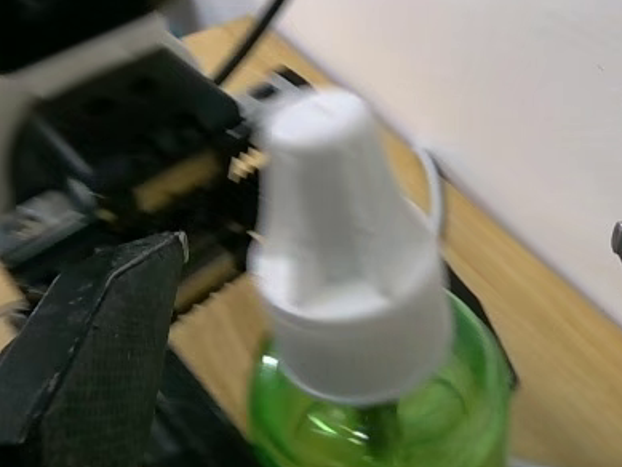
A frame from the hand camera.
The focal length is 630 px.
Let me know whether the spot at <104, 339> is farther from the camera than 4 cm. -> Yes
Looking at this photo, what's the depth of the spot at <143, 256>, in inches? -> Its depth is about 3.6 in.
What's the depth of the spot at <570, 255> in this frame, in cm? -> It's 35.6 cm away.
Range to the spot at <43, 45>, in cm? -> It's 11.3 cm away.
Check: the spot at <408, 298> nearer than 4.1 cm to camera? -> No
